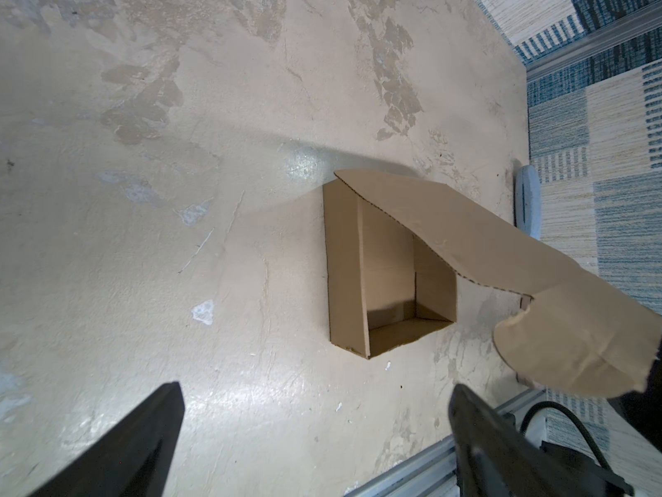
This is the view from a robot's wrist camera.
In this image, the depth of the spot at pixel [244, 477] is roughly 0.22 m.
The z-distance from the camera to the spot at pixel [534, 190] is 0.60 m.
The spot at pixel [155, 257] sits 0.19 m from the camera.
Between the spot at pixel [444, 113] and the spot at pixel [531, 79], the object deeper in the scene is the spot at pixel [531, 79].
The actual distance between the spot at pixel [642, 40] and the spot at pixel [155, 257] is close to 0.98 m.
